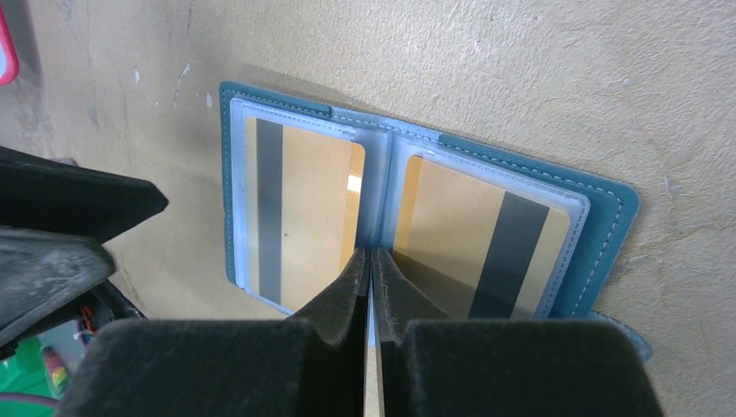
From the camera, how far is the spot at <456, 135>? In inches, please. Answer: 5 in.
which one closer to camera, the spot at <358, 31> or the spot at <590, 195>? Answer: The spot at <590, 195>.
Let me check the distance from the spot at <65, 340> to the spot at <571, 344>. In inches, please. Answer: 28 in.
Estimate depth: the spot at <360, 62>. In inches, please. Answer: 5 in.
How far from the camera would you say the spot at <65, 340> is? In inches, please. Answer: 22 in.
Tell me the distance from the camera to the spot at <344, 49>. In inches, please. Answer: 5 in.
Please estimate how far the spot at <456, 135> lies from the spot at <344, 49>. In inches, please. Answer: 2 in.
